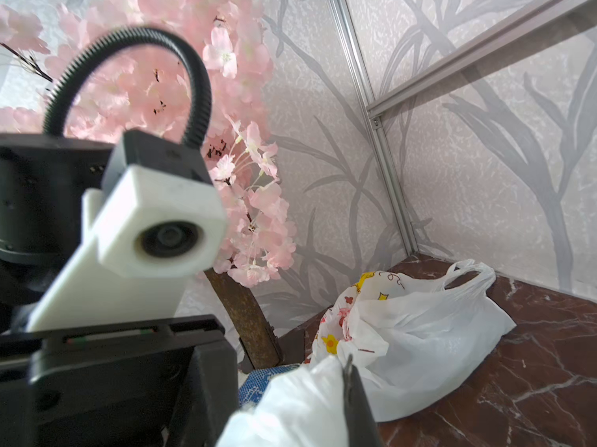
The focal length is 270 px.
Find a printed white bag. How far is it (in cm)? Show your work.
Pixel: (419, 332)
Endpoints: (360, 278), (467, 376)
Size in the image = sqrt((467 - 360)^2 + (376 - 278)^2) = 145 px
Physical size: about 22.2 cm
Distance = focal length * physical size / size in the image = 270 * 22.2 / 145 = 41.3 cm
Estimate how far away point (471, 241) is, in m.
0.60
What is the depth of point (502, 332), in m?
0.38
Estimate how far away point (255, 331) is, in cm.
50.3
